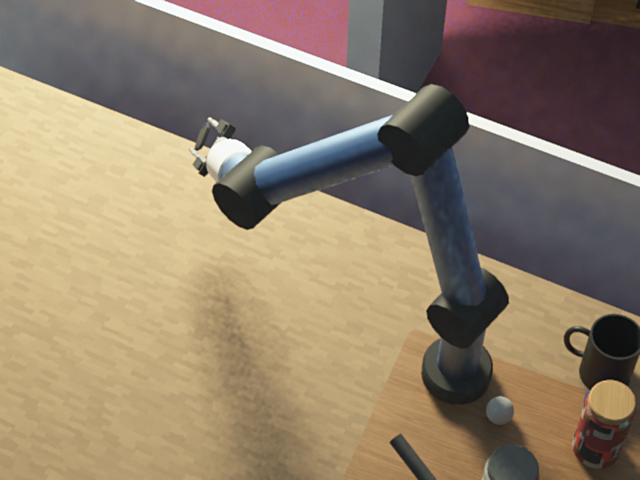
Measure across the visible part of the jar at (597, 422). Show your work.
Physical size ≈ 7.1 cm
Edge pixels: (580, 416), (627, 432)
Apparent size = sqrt((627 - 580)^2 + (432 - 416)^2) = 50 px
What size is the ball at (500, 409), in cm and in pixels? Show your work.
Physical size ≈ 4.1 cm
Edge pixels: (500, 397), (500, 424)
Apparent size = 424 - 397 = 27 px
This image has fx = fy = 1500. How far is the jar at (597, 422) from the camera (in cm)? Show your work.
Depth = focal length * physical size / apparent size = 1500 * 7.1 / 50 = 213.0 cm
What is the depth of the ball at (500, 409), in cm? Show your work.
Depth = focal length * physical size / apparent size = 1500 * 4.1 / 27 = 227.8 cm
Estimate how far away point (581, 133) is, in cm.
353.5
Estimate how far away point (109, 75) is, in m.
2.84
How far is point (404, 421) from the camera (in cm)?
230.1
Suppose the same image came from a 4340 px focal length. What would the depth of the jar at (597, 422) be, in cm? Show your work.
Depth = focal length * physical size / apparent size = 4340 * 7.1 / 50 = 616.3 cm
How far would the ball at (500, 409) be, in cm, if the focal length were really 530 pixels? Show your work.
Depth = focal length * physical size / apparent size = 530 * 4.1 / 27 = 80.5 cm
